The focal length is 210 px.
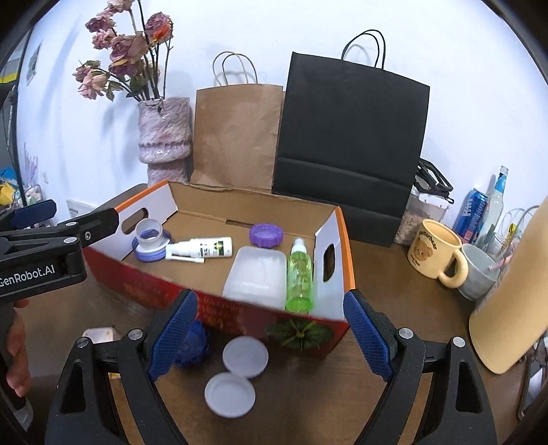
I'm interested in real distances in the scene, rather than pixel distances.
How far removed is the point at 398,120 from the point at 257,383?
0.40m

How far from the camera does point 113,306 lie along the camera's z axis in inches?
7.54

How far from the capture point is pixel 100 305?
0.610 feet

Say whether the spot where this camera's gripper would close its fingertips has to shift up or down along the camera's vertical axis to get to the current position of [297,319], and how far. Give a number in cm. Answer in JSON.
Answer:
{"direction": "down", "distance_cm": 3.0}

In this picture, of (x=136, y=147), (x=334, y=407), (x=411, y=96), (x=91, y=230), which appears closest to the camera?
(x=91, y=230)

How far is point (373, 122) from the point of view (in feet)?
0.92

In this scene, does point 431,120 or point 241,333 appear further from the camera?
point 431,120

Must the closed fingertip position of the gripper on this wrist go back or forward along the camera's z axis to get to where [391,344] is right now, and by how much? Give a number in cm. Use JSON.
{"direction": "back", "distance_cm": 6.7}

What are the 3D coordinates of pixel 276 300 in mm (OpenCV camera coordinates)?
(5, 66, 194)

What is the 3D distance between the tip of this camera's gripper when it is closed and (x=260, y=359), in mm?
83

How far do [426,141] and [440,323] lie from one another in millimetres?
380

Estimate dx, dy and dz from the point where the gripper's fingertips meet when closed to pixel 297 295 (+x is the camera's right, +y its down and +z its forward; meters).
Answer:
(0.027, 0.031, 0.085)

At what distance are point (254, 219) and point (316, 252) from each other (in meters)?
0.12

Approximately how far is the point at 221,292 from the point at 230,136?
30.3 cm

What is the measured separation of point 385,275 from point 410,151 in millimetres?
213

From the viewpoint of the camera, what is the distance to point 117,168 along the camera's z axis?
0.56 metres

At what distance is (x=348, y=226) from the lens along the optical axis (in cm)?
37.1

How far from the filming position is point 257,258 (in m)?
0.24

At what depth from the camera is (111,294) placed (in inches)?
8.04

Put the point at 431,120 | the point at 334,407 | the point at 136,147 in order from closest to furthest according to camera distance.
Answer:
the point at 334,407 → the point at 431,120 → the point at 136,147

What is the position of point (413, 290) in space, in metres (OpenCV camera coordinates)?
(0.224, 0.092, 0.267)

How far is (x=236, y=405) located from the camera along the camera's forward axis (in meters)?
0.12

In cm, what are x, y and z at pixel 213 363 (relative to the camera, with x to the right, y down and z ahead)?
(-5.4, 12.3, 16.4)

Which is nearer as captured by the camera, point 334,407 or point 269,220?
point 334,407

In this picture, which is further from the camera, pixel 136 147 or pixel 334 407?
pixel 136 147

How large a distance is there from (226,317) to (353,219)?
0.29 m

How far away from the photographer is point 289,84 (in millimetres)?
283
